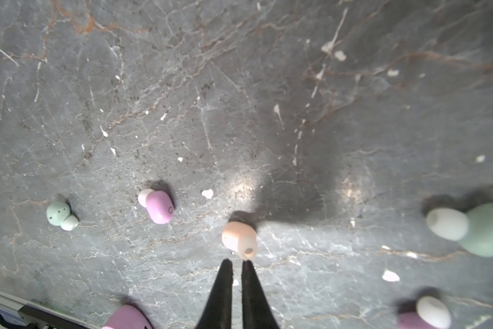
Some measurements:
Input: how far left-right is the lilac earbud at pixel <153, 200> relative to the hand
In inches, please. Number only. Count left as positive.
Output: 2.1
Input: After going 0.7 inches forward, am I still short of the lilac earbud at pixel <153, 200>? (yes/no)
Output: Yes.
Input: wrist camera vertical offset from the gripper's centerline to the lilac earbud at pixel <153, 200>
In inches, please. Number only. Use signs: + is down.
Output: -0.5
